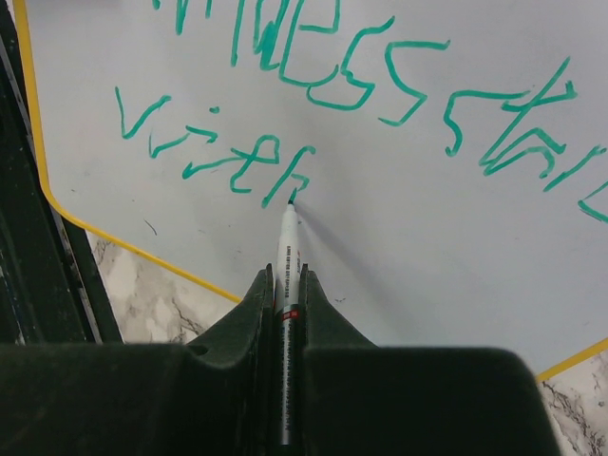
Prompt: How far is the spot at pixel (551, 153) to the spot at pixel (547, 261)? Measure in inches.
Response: 2.3 in

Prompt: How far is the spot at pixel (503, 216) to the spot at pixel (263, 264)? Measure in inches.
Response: 5.3 in

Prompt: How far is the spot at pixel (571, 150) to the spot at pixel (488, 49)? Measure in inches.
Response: 2.1 in

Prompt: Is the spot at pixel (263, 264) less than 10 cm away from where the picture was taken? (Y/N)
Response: N

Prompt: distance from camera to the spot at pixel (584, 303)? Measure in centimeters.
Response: 18.9 cm

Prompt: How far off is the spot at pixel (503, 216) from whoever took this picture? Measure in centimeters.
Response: 17.1 cm

